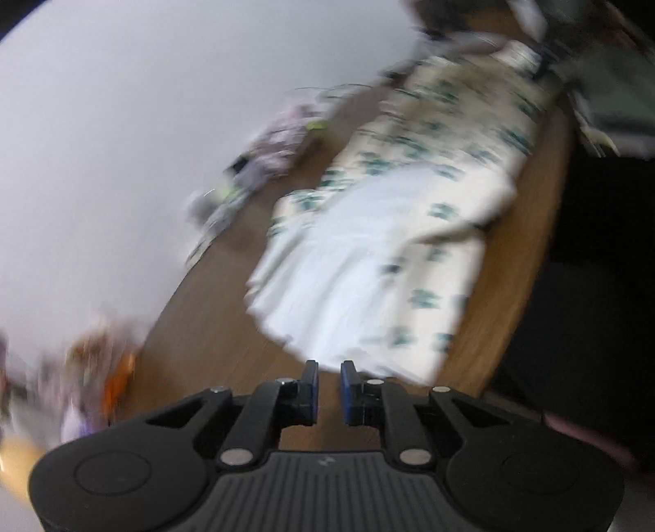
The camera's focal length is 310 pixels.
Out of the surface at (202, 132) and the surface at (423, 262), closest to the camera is the surface at (423, 262).
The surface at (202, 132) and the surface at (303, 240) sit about 64 centimeters from each other.
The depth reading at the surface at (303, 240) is 37 centimeters.
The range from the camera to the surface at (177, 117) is 68 centimeters.
